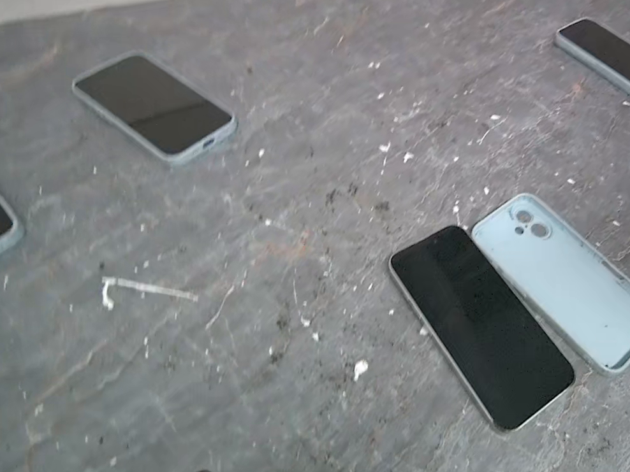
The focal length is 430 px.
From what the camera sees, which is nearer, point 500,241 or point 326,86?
point 500,241

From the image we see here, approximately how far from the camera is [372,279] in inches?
12.88

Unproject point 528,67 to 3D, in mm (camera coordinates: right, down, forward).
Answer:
(251, -189, 468)

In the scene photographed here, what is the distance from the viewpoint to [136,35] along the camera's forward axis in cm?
55.3

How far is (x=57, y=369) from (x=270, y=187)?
185 millimetres

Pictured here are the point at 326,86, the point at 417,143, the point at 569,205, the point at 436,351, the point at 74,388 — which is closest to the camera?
the point at 436,351

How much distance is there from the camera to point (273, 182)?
0.399m

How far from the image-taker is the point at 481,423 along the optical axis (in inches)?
9.91

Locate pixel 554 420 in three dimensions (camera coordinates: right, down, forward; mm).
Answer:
(154, 113, 244)

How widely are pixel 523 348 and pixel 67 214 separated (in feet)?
1.186

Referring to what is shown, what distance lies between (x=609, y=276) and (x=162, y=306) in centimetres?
33.8

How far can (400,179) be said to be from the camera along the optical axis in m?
0.385

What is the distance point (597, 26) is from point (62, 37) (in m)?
0.625

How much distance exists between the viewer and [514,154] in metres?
0.387

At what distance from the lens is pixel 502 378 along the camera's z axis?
26.1 cm

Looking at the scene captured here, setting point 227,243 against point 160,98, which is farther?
point 160,98

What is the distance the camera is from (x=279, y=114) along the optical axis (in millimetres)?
452

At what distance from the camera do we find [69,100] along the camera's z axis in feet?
1.607

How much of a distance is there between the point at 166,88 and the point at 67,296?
211mm

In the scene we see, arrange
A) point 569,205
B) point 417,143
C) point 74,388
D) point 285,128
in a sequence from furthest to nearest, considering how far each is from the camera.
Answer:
point 285,128 > point 417,143 > point 569,205 > point 74,388

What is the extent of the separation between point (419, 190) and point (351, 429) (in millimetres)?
199

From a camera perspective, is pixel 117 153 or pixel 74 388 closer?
pixel 74 388

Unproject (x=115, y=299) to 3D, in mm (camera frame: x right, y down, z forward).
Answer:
(-131, 42, 347)
